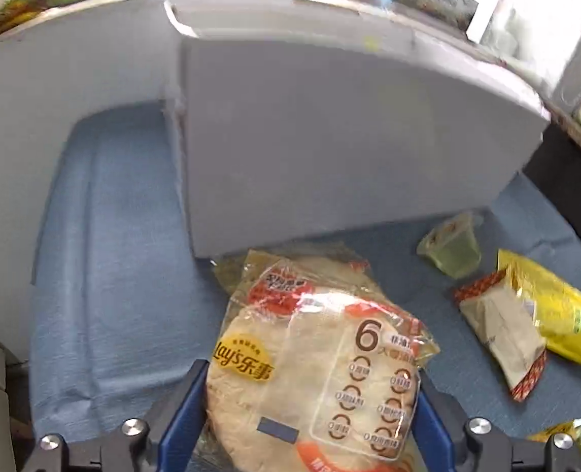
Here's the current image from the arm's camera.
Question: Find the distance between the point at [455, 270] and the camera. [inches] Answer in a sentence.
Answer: Relative to the camera, the point at [455, 270] sits at a depth of 7.5 inches.

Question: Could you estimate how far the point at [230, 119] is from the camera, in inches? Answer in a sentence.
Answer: The distance from the camera to the point at [230, 119] comes out to 4.6 inches.

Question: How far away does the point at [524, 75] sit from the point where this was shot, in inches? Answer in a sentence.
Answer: Looking through the camera, the point at [524, 75] is about 21.2 inches away.

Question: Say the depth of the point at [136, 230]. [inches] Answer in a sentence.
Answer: The distance between the lens and the point at [136, 230] is 7.1 inches.

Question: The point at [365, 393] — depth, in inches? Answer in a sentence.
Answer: The depth of the point at [365, 393] is 3.4 inches.

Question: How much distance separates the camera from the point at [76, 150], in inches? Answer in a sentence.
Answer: Relative to the camera, the point at [76, 150] sits at a depth of 9.3 inches.

